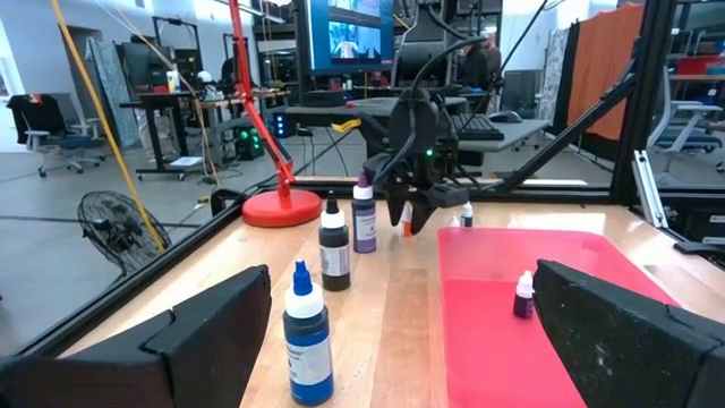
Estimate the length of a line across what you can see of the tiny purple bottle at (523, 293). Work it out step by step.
Real size: about 5.0 cm
Edges: (522, 318), (525, 271)
Size in pixels = sqrt((525 - 522)^2 + (318 - 271)^2) = 47 px
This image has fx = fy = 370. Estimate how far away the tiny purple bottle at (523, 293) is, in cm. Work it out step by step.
Distance = focal length * real size / size in pixels = 370 * 5.0 / 47 = 39.4 cm
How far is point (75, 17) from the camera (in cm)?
394.1
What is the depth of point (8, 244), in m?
2.427
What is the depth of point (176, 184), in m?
3.474
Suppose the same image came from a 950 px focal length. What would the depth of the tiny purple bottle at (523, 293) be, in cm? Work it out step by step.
Distance = focal length * real size / size in pixels = 950 * 5.0 / 47 = 101.1 cm
